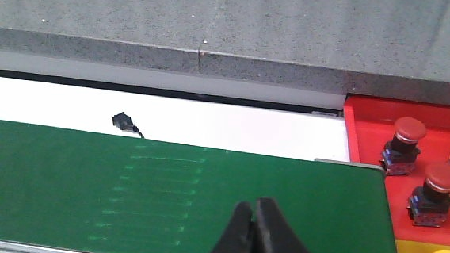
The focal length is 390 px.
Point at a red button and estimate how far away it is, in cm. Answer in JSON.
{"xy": [410, 129], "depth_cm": 48.4}
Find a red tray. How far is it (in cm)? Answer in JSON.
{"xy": [370, 116], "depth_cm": 60.0}
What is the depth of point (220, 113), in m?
0.602
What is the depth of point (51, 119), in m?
0.570
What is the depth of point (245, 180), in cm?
41.2
